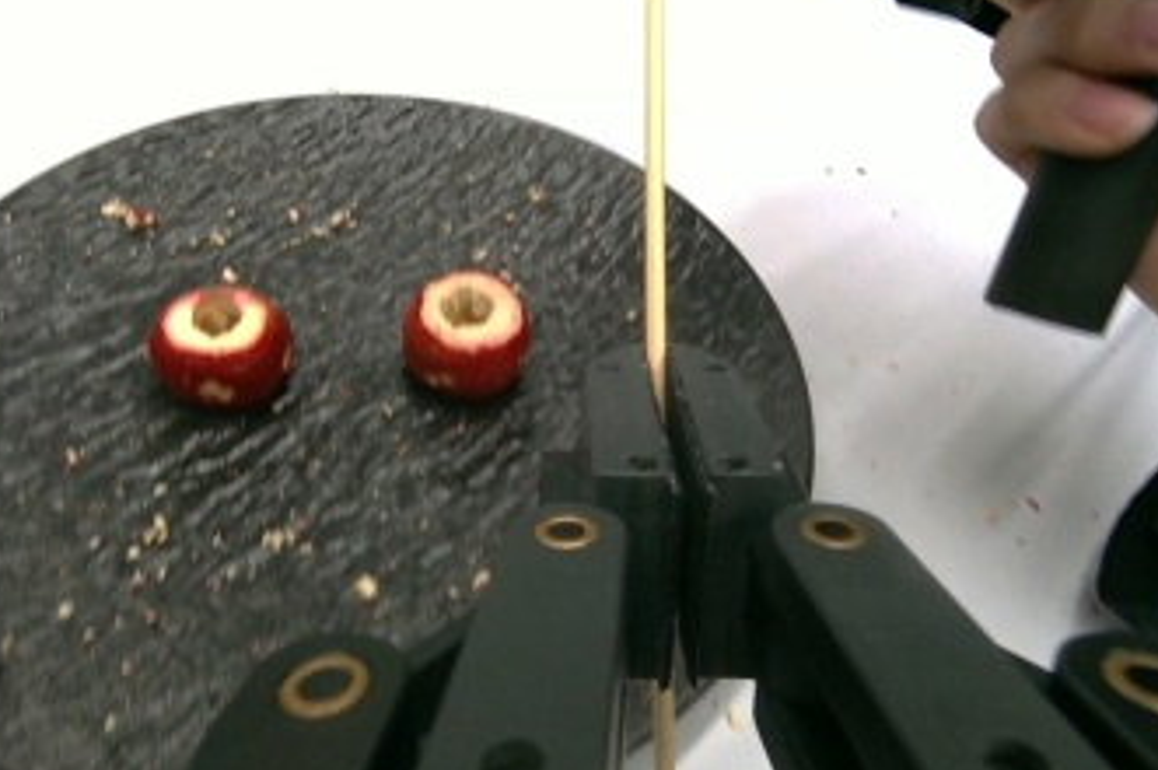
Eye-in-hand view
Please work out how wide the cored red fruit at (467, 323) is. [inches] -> about 1.2 inches
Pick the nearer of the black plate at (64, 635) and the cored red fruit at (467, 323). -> the black plate
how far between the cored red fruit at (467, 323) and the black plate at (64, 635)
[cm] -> about 10.3 centimeters
